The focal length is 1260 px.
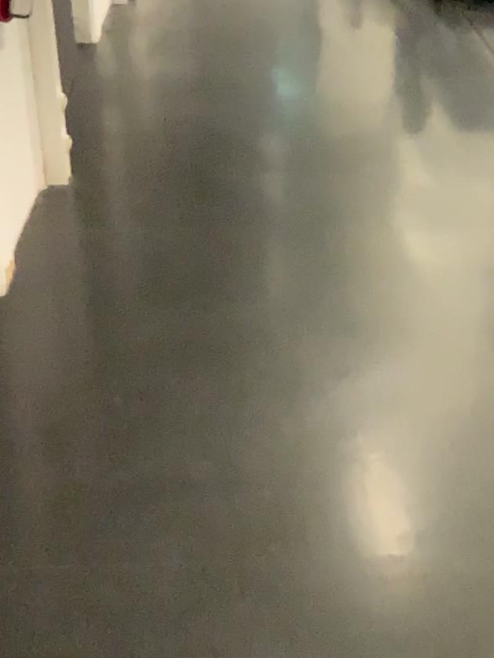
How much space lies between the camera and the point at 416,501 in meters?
2.64

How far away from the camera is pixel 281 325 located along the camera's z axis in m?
3.49

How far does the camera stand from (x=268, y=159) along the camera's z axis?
16.0 feet

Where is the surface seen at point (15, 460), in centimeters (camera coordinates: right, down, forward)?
(-51, 29, 284)

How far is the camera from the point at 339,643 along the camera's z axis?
2223 millimetres

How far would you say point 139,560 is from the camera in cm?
248

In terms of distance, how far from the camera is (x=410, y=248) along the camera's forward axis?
3997 millimetres

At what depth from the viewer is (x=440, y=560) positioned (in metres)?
2.44

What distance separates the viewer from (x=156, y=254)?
158 inches

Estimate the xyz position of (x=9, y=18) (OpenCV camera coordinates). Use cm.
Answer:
(-72, -95, 405)

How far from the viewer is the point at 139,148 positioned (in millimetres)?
5059

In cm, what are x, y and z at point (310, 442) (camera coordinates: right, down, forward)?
(14, 26, 289)
